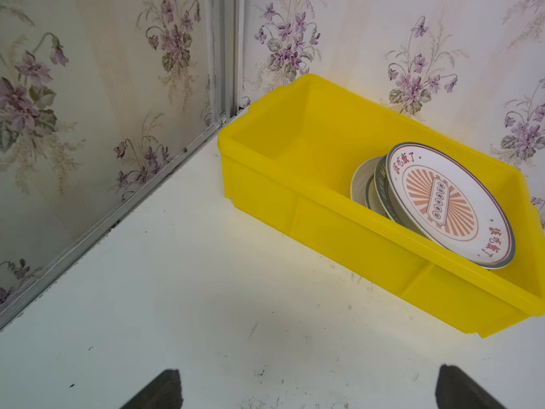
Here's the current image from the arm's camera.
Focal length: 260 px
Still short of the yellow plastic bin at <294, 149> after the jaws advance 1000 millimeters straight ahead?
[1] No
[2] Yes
1
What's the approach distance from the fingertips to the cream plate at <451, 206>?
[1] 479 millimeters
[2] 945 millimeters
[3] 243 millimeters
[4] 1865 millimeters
3
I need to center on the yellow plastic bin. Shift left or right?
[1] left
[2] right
1
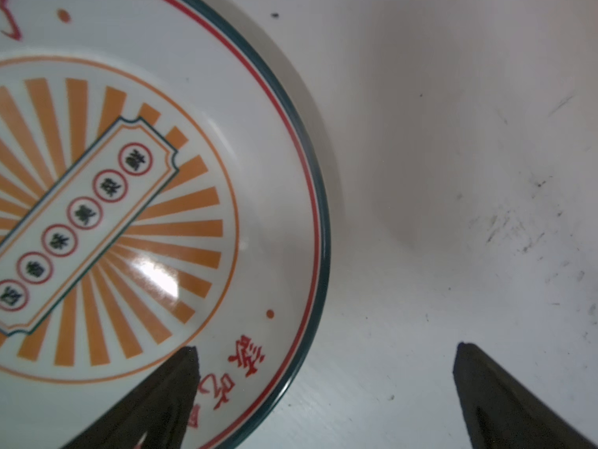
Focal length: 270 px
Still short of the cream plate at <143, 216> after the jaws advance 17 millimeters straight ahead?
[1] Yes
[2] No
1
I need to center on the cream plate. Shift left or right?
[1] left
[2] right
1
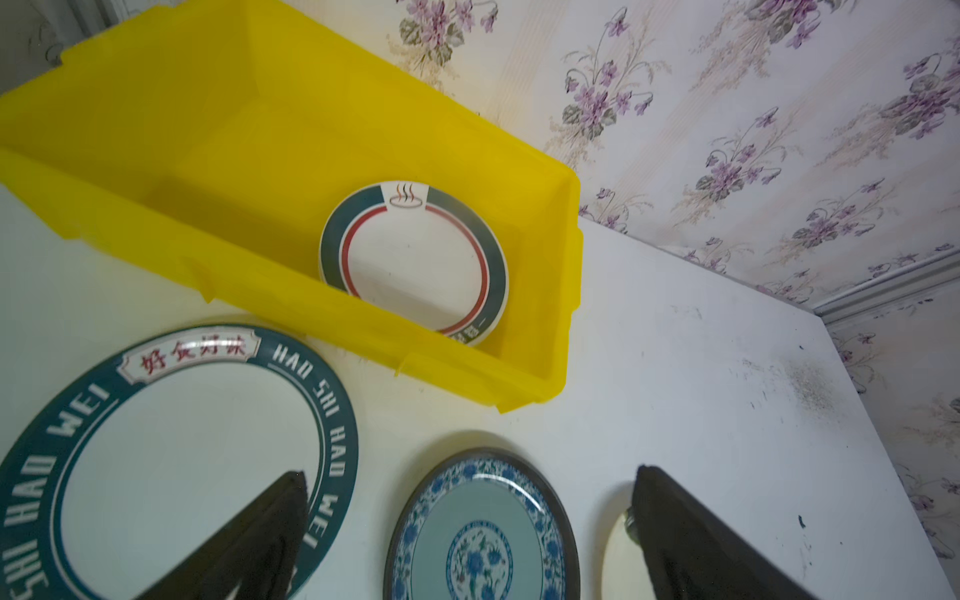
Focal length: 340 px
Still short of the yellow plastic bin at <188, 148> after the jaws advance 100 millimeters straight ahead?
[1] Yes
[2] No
1
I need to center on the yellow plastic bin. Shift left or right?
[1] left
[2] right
1
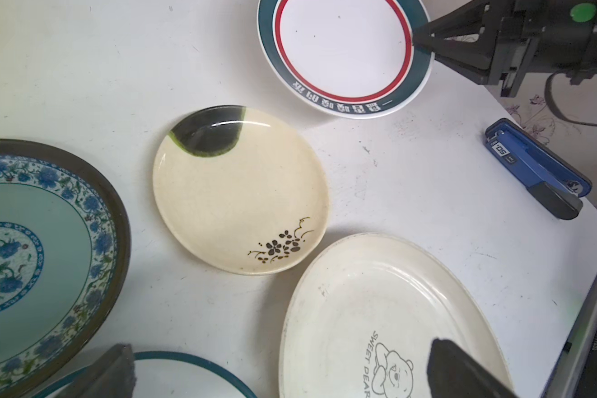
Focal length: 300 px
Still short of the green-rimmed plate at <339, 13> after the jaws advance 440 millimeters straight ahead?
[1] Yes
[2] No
2
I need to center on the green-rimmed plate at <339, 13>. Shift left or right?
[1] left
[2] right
2
